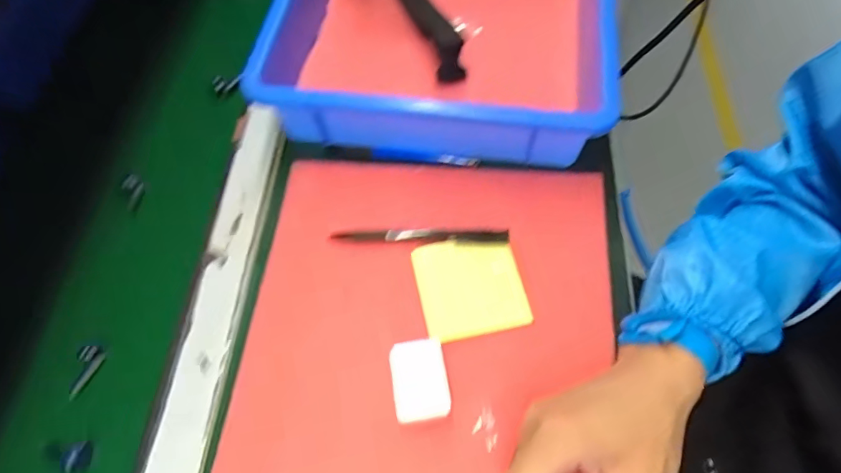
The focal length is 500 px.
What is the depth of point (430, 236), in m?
0.388
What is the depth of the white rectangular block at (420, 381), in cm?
33.7
